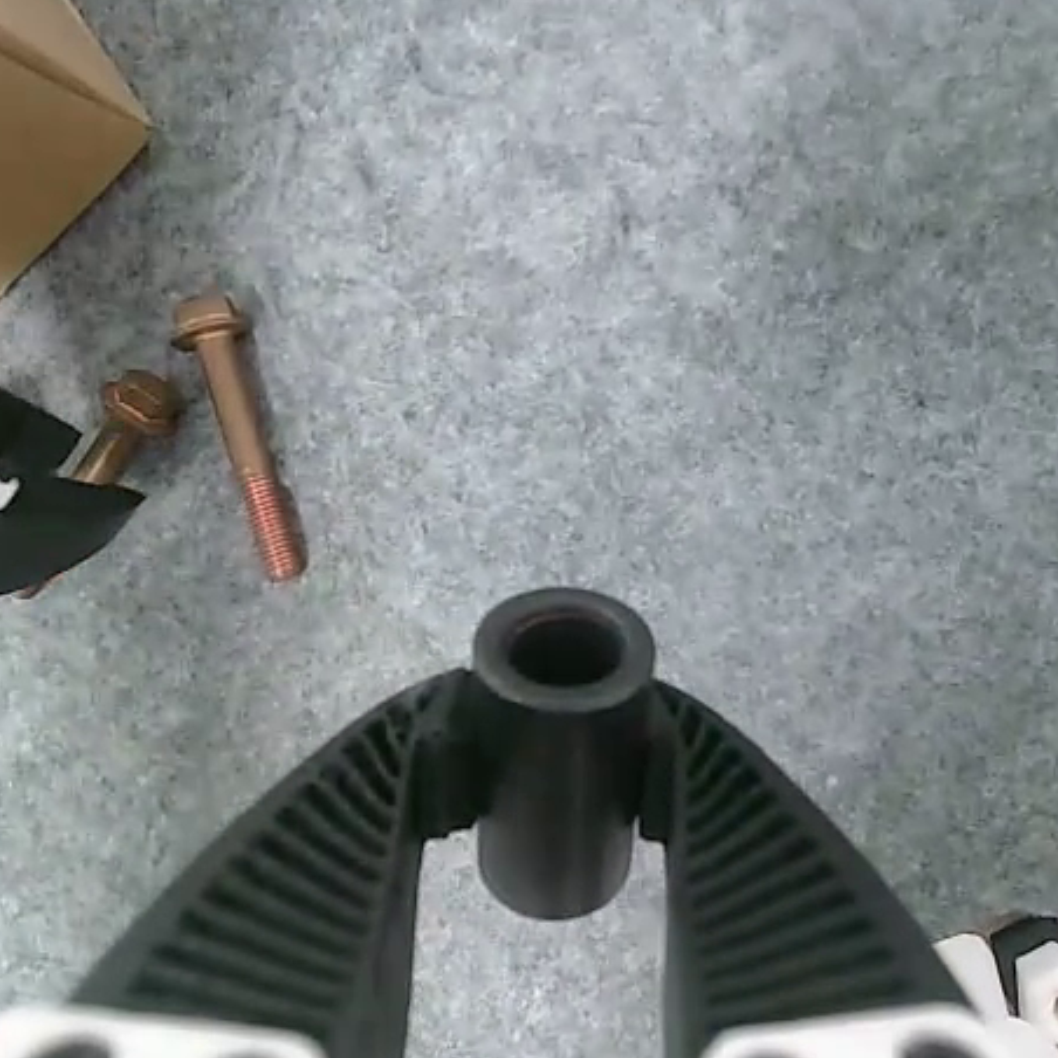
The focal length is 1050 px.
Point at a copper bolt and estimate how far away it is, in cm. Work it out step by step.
Location: (209, 321)
Edge pixels: (201, 295), (271, 579)
Span in the image = √((271 - 201)² + (579 - 295)²) = 292 px
True span ≈ 7.4 cm
Distance from the camera = focal length · true span / span in the image = 1050 · 7.4 / 292 = 26.6 cm
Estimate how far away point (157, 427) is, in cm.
27.8
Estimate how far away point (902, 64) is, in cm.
23.7
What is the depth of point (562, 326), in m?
0.258
